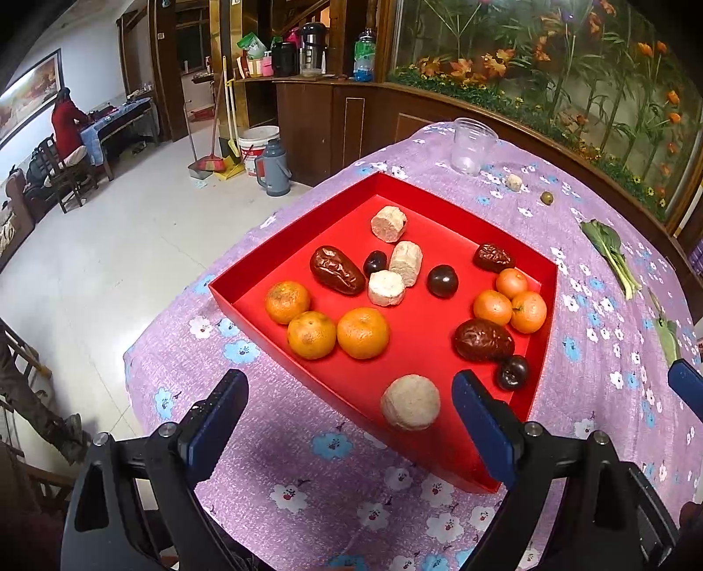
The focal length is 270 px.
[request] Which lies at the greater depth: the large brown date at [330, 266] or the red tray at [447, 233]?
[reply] the red tray
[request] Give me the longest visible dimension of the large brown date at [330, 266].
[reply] 1.9 inches
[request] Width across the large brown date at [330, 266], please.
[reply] 1.1 inches
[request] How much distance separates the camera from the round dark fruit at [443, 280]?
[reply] 8.5 inches
